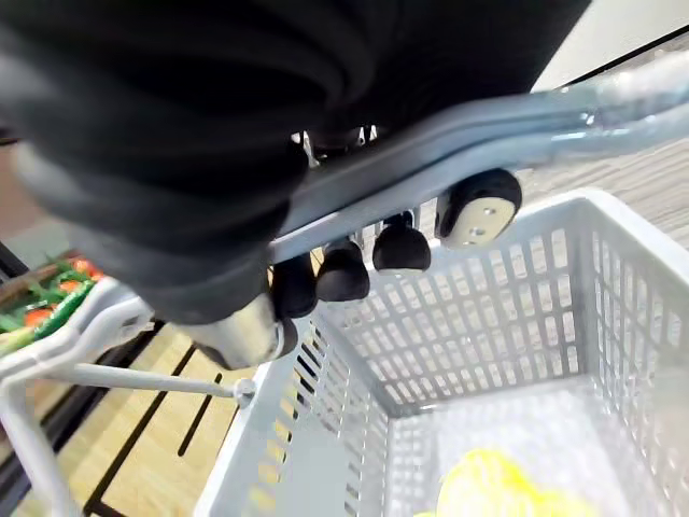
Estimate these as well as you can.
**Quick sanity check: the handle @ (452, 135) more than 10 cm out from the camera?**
no

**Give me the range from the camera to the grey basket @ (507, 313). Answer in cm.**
29.4 cm

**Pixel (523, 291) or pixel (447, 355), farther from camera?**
pixel (447, 355)

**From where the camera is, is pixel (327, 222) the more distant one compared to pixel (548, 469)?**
no

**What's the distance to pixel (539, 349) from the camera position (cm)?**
30.3 cm

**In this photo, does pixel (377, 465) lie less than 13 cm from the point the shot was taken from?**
no

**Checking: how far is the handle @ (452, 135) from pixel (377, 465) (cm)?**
34.1 cm

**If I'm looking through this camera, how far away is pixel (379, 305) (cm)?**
31.9 cm

